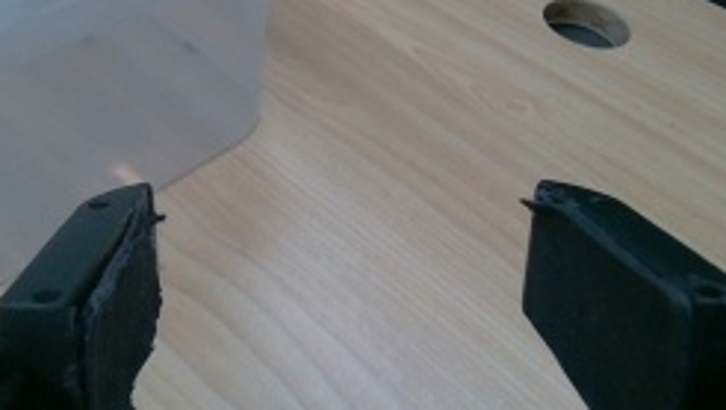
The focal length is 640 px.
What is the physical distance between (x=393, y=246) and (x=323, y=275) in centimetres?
3.2

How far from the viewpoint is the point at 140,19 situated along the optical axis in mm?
198

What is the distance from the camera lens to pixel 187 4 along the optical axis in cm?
20.9

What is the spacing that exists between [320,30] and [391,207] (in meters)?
0.12

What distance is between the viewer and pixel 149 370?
8.30 inches

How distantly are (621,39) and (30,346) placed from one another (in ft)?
1.27

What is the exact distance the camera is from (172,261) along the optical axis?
238mm

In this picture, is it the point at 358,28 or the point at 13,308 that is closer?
the point at 13,308

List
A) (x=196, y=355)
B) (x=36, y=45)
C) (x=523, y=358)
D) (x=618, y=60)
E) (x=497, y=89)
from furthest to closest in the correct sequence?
(x=618, y=60) > (x=497, y=89) > (x=523, y=358) > (x=196, y=355) > (x=36, y=45)

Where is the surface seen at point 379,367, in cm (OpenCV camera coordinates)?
(0.5, 5.6, 22.5)

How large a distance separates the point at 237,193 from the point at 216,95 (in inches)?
1.63

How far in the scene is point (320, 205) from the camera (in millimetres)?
266

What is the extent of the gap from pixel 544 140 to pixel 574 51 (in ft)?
0.26

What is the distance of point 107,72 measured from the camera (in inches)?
7.96

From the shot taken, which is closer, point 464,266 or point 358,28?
point 464,266

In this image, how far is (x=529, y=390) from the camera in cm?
22.9

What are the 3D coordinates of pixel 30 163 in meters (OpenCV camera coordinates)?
(-0.109, -0.013, 0.200)

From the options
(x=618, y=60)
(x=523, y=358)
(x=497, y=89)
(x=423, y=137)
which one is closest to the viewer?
(x=523, y=358)

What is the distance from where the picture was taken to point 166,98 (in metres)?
0.23

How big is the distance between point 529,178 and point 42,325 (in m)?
0.26

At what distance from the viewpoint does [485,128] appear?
1.019ft

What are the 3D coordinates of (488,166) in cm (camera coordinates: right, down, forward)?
(5.5, -1.7, 29.5)

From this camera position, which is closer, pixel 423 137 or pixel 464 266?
pixel 464 266
